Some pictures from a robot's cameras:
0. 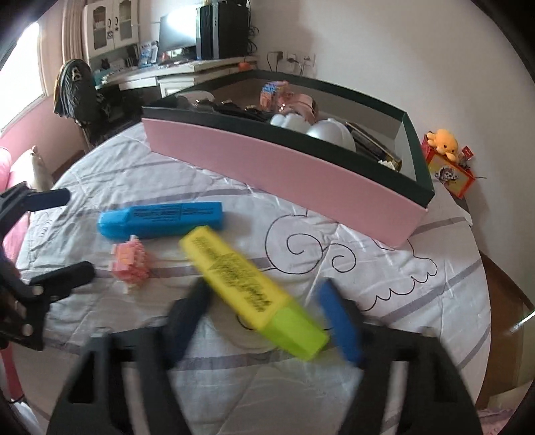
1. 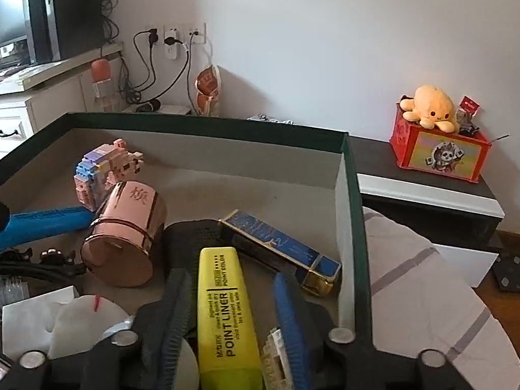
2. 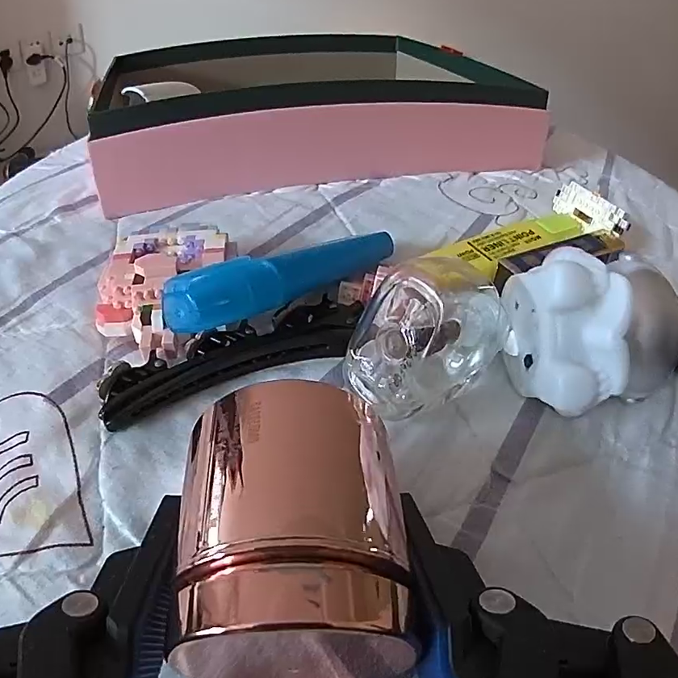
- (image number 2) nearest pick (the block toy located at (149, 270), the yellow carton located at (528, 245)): The block toy.
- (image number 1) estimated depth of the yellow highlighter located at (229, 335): 0.125 m.
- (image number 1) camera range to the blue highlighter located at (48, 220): 0.190 m.
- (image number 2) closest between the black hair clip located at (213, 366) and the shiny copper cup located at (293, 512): The shiny copper cup.
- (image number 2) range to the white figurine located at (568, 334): 0.117 m.
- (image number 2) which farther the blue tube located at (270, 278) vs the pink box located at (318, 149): The pink box.
